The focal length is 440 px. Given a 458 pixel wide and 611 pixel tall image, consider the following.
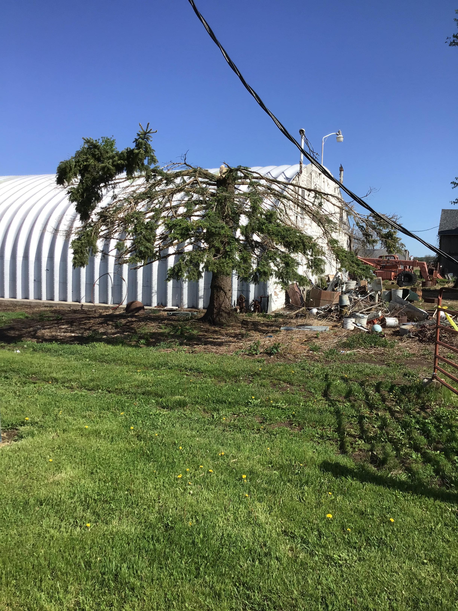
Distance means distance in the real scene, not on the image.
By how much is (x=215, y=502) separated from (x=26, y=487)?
5.79 ft

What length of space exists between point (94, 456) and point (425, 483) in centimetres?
340

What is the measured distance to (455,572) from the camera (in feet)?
10.3

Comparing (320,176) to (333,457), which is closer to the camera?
(333,457)

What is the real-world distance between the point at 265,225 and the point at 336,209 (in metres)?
12.5

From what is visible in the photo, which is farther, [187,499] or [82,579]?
[187,499]

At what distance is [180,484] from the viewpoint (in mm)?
4207

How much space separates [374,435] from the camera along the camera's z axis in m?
5.58

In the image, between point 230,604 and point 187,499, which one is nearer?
point 230,604

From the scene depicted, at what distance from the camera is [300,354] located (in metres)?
9.90

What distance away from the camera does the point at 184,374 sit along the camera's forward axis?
826cm

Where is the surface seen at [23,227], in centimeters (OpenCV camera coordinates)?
(-931, -354, 2012)

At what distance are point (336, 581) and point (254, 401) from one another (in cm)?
374

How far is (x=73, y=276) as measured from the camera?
1908cm

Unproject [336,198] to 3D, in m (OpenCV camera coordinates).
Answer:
(2.55, -2.52, 10.52)

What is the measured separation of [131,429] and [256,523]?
2.37 m

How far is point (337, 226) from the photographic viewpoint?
11.6 metres

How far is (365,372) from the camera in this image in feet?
27.5

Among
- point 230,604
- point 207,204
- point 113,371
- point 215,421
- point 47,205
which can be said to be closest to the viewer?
point 230,604

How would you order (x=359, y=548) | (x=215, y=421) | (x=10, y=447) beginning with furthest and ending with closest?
(x=215, y=421)
(x=10, y=447)
(x=359, y=548)

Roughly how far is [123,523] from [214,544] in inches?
30.4

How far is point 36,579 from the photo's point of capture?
297 centimetres

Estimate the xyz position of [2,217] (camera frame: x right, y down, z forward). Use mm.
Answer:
(-10647, -4145, 20906)
